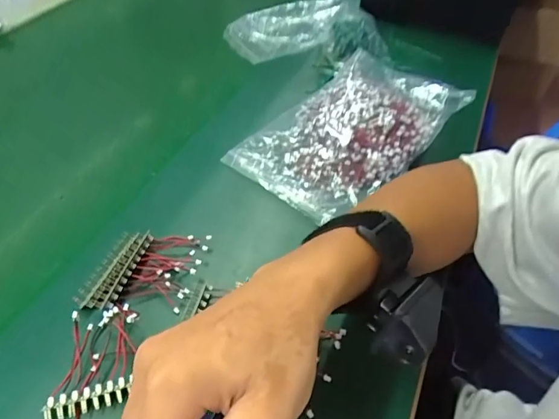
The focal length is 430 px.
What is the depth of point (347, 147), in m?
0.441
